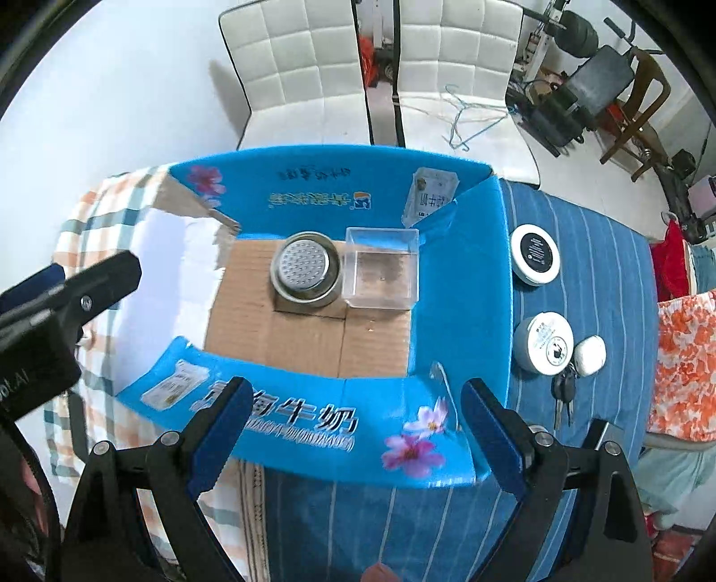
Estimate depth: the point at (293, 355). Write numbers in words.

Two hundred seventy-nine millimetres

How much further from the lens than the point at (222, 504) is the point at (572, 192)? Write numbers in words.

Seven hundred sixty-one millimetres

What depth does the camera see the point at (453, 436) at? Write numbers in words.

One hundred eighty-seven millimetres

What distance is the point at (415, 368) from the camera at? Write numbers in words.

Two hundred fifty-nine millimetres

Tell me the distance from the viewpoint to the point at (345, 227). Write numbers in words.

Two hundred eighty millimetres

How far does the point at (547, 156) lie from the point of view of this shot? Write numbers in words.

One thousand fifty-nine millimetres

